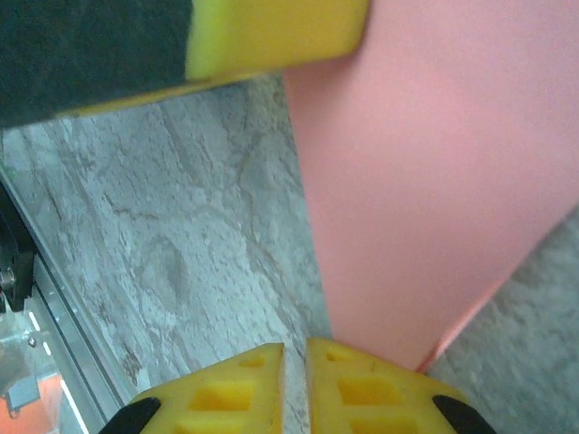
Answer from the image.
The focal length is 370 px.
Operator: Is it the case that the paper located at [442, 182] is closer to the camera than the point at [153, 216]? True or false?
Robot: true
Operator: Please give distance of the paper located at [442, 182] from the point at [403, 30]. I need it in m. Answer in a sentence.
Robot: In the real scene, the paper located at [442, 182] and the point at [403, 30] are separated by 0.031 metres, point to point.
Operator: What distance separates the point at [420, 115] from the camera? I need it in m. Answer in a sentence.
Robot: The range from the camera to the point at [420, 115] is 0.071 metres.
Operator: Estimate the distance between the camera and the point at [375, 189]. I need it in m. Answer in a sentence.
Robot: The z-distance from the camera to the point at [375, 189] is 0.079 metres.
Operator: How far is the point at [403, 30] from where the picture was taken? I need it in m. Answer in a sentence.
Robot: In this image, the depth of the point at [403, 30] is roughly 0.071 metres.
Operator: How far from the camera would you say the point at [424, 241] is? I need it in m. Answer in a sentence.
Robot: As far as I can tell, the point at [424, 241] is 0.073 metres from the camera.
